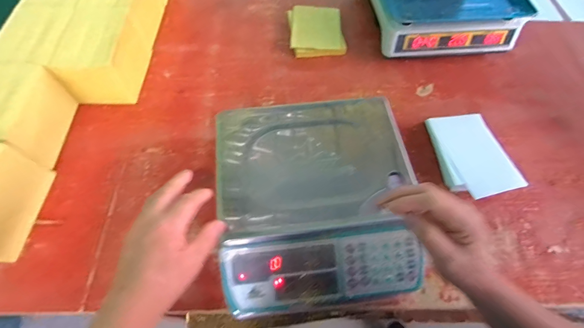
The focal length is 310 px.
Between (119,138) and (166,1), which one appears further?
(166,1)

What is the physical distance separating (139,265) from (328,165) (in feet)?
0.96

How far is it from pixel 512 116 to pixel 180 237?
27.67 inches

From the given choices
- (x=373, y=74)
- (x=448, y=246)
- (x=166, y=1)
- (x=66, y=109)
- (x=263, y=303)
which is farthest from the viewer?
(x=166, y=1)

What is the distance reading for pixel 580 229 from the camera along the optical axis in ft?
1.78

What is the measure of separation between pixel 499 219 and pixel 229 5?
0.78 metres

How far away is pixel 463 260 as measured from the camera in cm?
30.7

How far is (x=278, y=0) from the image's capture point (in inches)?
32.46

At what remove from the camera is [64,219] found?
0.53m

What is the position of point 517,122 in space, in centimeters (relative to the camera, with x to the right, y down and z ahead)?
(47.6, -8.7, 65.3)

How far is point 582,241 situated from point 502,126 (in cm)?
24.9

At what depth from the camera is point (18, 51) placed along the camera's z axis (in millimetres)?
558

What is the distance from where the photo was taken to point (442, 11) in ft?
2.22

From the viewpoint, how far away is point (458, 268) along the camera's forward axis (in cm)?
31.1

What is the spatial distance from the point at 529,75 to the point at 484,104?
0.506 ft

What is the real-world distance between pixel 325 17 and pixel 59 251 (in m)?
0.72

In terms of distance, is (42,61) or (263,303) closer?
(263,303)

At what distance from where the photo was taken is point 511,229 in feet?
1.79

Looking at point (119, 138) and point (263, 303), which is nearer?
point (263, 303)

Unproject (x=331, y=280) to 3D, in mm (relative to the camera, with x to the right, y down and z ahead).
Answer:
(58, 170, 450)

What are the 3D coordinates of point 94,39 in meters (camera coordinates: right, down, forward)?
(-0.376, -0.238, 0.587)

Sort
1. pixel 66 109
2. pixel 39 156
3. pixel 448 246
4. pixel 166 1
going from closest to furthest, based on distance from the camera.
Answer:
1. pixel 448 246
2. pixel 39 156
3. pixel 66 109
4. pixel 166 1

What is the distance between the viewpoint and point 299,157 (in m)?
0.48
